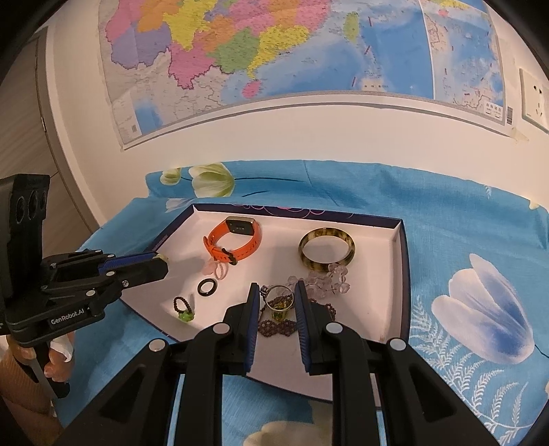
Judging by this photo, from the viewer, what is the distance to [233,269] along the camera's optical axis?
0.754 ft

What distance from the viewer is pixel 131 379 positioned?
4.6cm

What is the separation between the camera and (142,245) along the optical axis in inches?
11.96

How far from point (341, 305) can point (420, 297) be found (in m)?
0.078

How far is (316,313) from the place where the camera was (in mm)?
92

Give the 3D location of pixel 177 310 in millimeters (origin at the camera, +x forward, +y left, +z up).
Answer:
(173, 92, -68)

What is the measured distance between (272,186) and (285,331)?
25.3 cm

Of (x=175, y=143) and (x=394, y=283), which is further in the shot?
(x=175, y=143)

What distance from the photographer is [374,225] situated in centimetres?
21.6

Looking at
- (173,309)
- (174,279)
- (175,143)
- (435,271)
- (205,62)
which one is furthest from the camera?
(175,143)

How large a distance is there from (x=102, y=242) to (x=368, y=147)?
21.35 inches

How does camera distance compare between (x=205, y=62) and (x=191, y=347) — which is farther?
(x=205, y=62)

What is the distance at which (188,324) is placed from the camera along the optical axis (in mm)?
183

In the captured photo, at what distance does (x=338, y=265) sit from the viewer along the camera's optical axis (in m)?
0.199

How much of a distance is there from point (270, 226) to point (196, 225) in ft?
0.408

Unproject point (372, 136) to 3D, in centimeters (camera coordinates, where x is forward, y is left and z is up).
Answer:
(25.9, -14.1, 14.8)

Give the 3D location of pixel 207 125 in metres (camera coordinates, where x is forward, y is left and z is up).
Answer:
(0.354, 0.133, 0.218)

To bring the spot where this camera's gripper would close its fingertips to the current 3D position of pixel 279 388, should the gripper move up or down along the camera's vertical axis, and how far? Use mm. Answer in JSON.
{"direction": "down", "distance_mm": 57}

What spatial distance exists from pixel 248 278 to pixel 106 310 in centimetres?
21.3

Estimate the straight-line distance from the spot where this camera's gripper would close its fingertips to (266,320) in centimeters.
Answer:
5.6

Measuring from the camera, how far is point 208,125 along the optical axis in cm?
35.3

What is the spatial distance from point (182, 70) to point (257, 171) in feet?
0.870

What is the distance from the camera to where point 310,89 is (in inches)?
9.74

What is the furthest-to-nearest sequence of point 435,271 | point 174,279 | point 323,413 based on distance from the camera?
point 174,279
point 435,271
point 323,413

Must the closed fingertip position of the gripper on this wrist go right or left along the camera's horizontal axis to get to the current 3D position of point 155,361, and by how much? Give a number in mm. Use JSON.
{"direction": "left", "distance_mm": 43}

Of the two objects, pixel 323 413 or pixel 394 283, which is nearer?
pixel 323 413

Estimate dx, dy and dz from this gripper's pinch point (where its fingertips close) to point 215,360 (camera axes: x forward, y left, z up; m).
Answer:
(-0.067, 0.022, -0.006)
